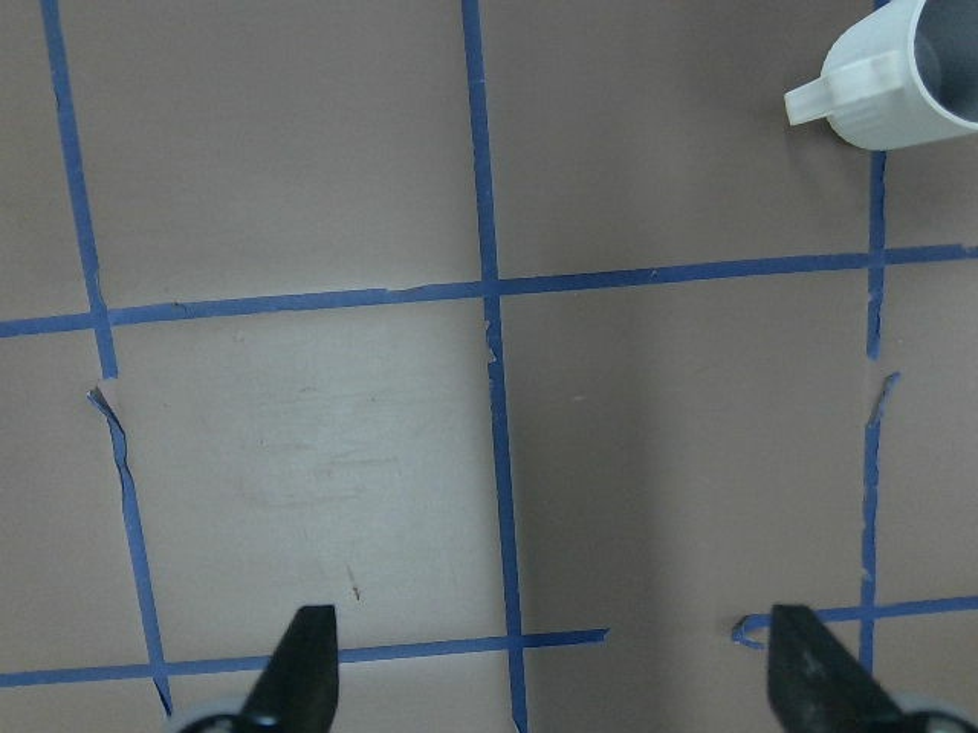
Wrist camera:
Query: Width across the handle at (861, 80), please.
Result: 0.7 inches
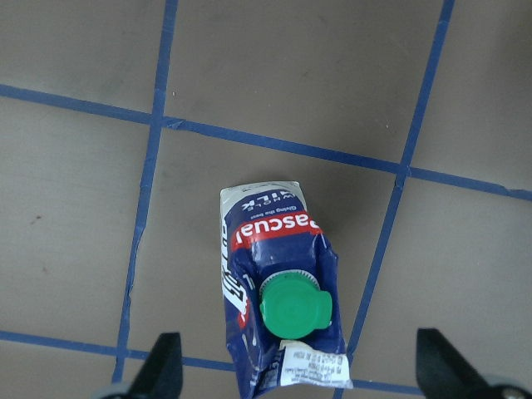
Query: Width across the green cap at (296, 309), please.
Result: 1.4 inches
